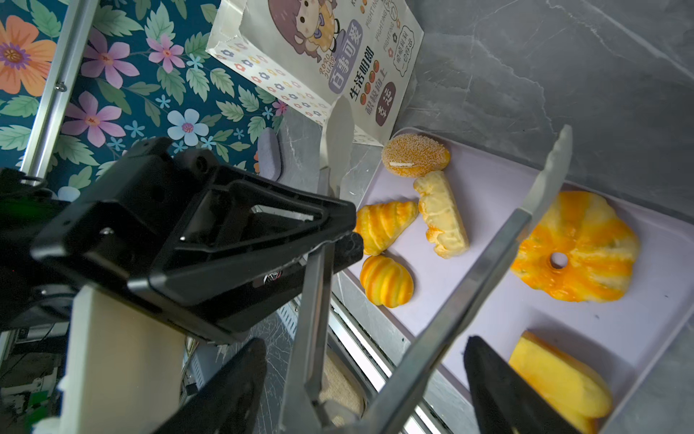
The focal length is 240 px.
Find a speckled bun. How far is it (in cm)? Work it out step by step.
Pixel: (413, 156)
Edges: (382, 152), (449, 160)
Size in the image = √((449 - 382)² + (160 - 152)²) = 67 px
True size ≈ 10.3 cm
Distance from the camera = focal length × true size / size in the image = 240 × 10.3 / 67 = 36.9 cm
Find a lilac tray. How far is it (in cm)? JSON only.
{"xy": [618, 335], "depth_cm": 23.8}
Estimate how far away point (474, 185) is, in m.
0.344
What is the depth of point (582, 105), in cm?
28.8
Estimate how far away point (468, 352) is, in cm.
9.0
